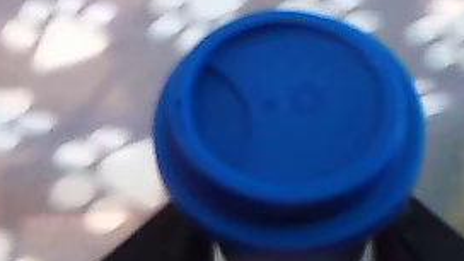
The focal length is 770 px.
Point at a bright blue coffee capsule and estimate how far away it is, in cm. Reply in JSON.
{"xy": [290, 130], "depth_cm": 9.5}
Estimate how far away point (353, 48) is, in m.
0.103
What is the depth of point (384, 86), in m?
0.099
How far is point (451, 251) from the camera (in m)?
0.101
